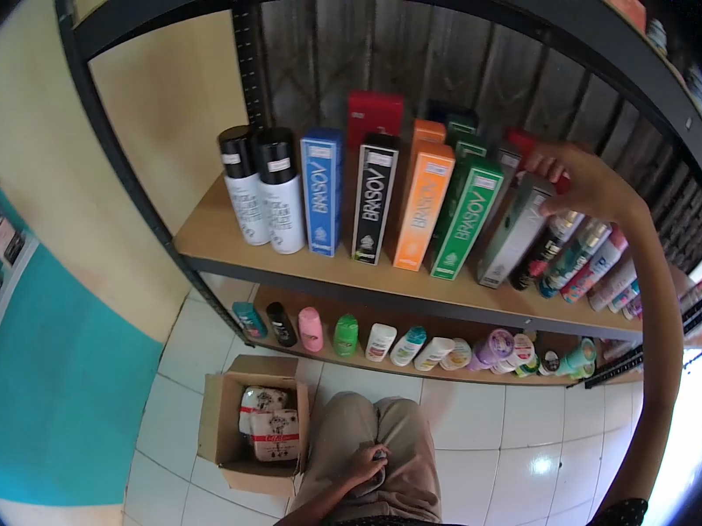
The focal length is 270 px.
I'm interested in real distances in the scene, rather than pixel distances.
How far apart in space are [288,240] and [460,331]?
53.1 cm

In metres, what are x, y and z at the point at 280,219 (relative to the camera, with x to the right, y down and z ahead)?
(-0.086, -0.054, 0.321)

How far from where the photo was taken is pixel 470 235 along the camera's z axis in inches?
11.69

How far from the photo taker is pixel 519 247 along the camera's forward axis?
28.9cm

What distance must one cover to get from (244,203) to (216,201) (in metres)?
0.16

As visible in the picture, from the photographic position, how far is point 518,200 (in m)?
0.26

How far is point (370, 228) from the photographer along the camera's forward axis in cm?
32.5

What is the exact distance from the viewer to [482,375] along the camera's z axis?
0.68 m

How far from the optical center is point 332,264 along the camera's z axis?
0.39 metres

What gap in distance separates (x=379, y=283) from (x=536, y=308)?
0.26 meters

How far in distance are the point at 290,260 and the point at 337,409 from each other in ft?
1.36

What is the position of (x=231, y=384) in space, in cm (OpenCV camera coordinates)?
(-28.9, 29.7, 56.4)

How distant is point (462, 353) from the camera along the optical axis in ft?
2.11

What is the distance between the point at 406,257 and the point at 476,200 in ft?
0.42

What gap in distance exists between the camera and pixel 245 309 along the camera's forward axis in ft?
1.93

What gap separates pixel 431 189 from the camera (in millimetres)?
270

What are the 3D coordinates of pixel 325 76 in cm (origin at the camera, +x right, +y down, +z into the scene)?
(-6.3, -52.8, 62.6)

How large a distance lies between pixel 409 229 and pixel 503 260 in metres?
0.14
